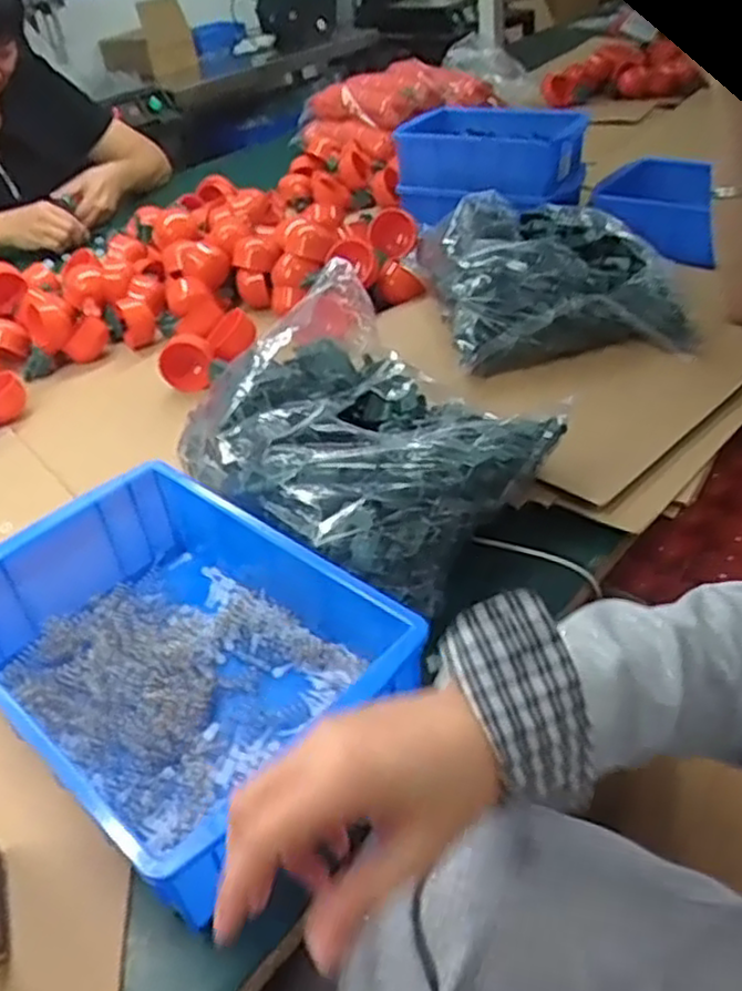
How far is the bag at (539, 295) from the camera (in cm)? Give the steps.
Opposite edges: (427, 283), (673, 283)
Actual span ≈ 28.1 cm
Apparent span = 673 − 427 = 246 px
Focal length ≈ 790 px
Depth = focal length × actual span ÷ apparent span = 790 × 28.1 ÷ 246 = 90.2 cm
